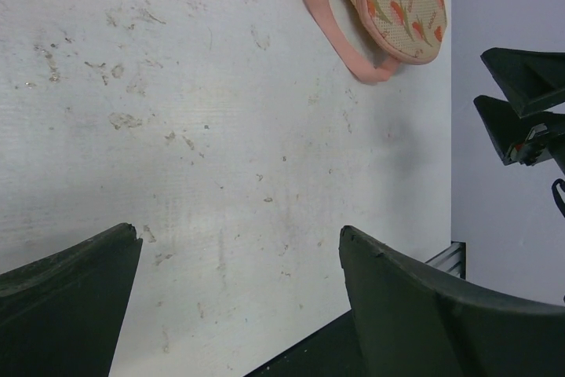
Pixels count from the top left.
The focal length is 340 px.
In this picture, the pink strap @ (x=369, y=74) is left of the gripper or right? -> Right.
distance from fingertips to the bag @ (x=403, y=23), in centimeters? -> 38.4 centimeters.
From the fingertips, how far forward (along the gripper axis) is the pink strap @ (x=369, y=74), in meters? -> 0.291 meters.
